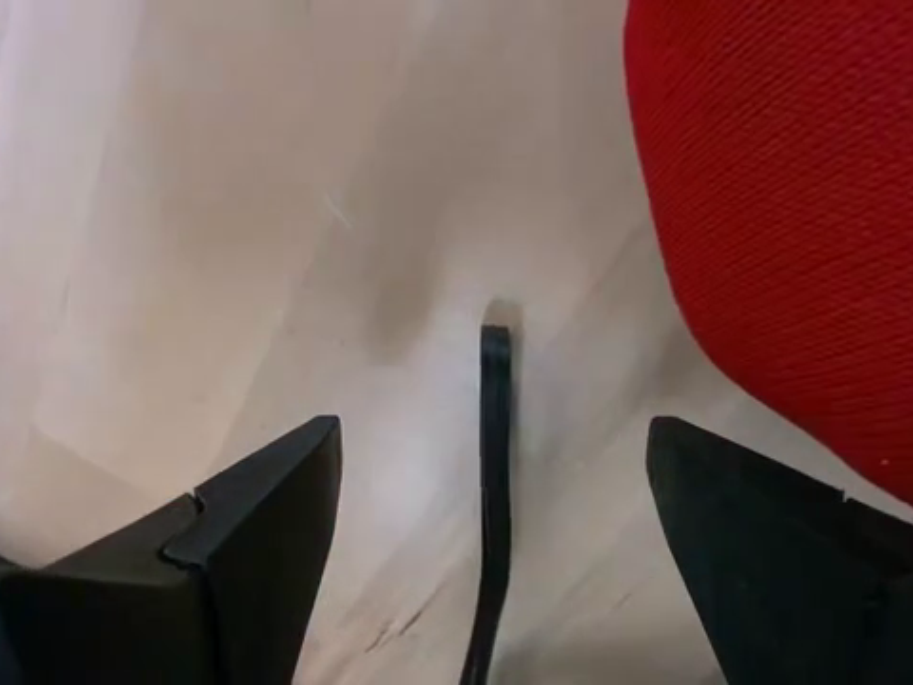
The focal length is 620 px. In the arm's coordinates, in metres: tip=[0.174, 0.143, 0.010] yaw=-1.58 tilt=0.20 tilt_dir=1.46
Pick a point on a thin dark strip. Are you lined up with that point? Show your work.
Thin dark strip: at (495, 474)
Going straight down, the gripper lands at: (504, 422)
Gap right in the picture ≈ -0.002 m
Gap up in the picture ≈ -0.013 m
Picture right, in the arm's axes = (cos(yaw), sin(yaw)) = (cos(-1.58), sin(-1.58)) = (-0.009, -1.000)
Picture up, in the arm's axes = (-sin(yaw), cos(yaw)) = (1.000, -0.009)
Move = gap right × picture right + gap up × picture up = -0.002 × (-0.009, -1.000) + (-0.013) × (1.000, -0.009) = (-0.013, 0.002) m
New position = tip + move = (0.174, 0.143) + (-0.013, 0.002) = (0.161, 0.145) m
Length of the move = √((-0.013)² + 0.002²) = 0.013 m
Lined up (within 0.02 m)? 0.013 < 0.02, so yes
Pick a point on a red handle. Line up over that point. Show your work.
Red handle: at (854, 210)
Going straight down, the gripper lands at: (504, 422)
Gap right in the picture ≈ 0.037 m
Gap up in the picture ≈ 0.046 m
Picture right, in the arm's axes = (cos(yaw), sin(yaw)) = (cos(-1.58), sin(-1.58)) = (-0.009, -1.000)
Picture up, in the arm's axes = (-sin(yaw), cos(yaw)) = (1.000, -0.009)
Move = gap right × picture right + gap up × picture up = 0.037 × (-0.009, -1.000) + 0.046 × (1.000, -0.009) = (0.046, -0.037) m
New position = tip + move = (0.174, 0.143) + (0.046, -0.037) = (0.220, 0.106) m
Length of the move = √(0.046² + (-0.037)²) = 0.059 m
Already lined up (within 0.02 m)? 0.059 ≥ 0.02, so no
